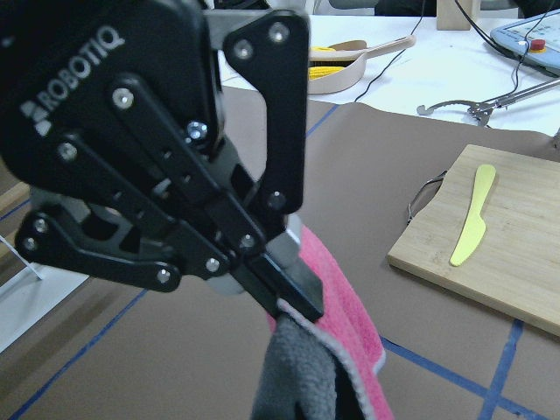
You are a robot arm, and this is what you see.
the point at <403, 199> camera range	553 millimetres.
depth at the point at <300, 117>	130 millimetres.
the point at <156, 93> vs the point at <427, 48> closest	The point at <156, 93>.
distance the point at <427, 48> to the point at <403, 199>	732 millimetres.
front-most of the point at <287, 47>, the point at <276, 319>	The point at <287, 47>.
